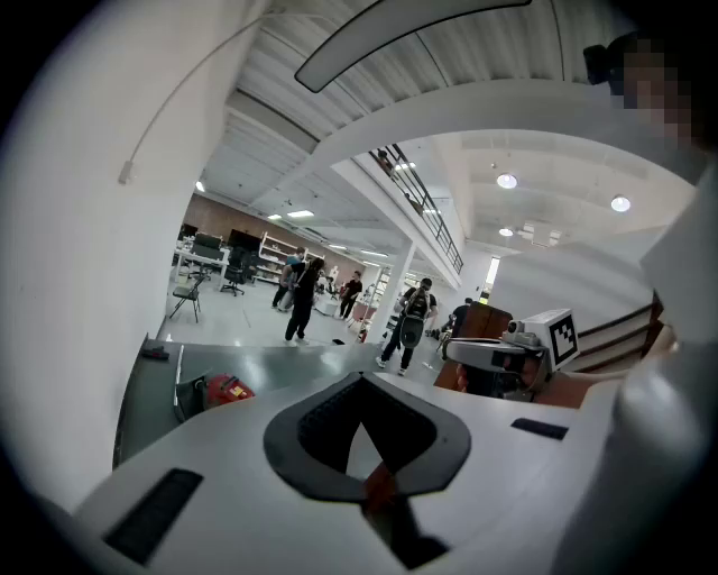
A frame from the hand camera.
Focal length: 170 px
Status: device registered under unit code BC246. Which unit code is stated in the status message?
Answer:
The unit code is BC246.
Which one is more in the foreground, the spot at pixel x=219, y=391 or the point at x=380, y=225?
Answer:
The spot at pixel x=219, y=391
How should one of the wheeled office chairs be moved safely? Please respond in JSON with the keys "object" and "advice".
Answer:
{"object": "office chair", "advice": "Hold the backrest firmly and roll the chair slowly across the floor, keeping clear of people and furniture."}
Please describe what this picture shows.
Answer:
A fisheye view from a gripper shows a bright, white-walled workspace with several people standing, office chairs and desks, shelves, and an upper level with a railing.
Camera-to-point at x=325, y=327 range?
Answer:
429 centimeters
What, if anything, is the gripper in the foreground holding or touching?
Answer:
The gripper in the foreground does not appear to be holding anything.
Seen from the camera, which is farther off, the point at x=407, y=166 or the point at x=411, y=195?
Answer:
The point at x=411, y=195
